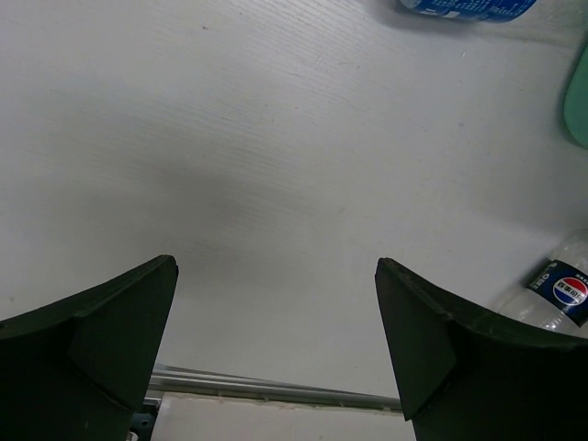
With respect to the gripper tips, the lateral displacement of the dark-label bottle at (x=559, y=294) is 0.270 meters right.
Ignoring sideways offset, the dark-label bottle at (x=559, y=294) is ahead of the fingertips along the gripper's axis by 0.087 meters.
